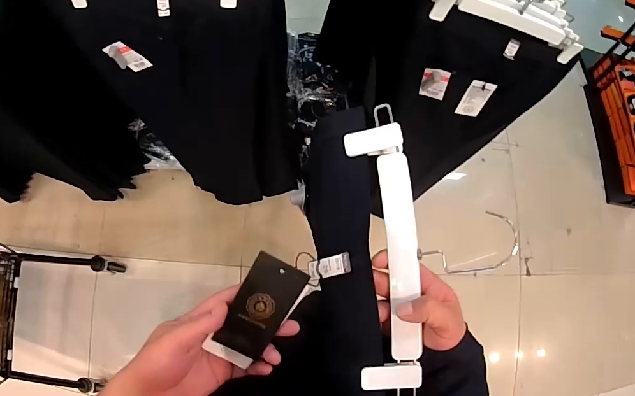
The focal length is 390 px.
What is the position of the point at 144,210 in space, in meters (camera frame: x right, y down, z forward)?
(-0.727, 0.050, 1.549)

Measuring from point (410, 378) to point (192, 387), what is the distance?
21.3cm

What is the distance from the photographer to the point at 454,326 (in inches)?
13.58

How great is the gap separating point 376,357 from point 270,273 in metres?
0.140

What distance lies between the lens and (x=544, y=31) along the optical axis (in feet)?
1.656

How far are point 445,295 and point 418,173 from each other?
0.654 m

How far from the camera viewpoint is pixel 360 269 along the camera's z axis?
0.349m

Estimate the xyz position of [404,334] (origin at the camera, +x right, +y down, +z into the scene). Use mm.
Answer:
(88, 129, 358)

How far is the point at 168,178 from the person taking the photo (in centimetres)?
155.2

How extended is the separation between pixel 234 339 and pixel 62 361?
1483 mm

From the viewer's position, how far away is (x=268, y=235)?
5.340 feet

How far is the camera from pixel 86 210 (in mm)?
1499

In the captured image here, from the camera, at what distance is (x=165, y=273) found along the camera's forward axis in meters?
1.532

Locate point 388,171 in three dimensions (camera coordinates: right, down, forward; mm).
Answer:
(71, -26, 389)

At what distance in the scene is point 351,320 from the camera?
35.3 centimetres

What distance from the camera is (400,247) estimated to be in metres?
0.374

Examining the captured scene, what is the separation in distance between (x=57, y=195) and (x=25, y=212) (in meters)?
0.207
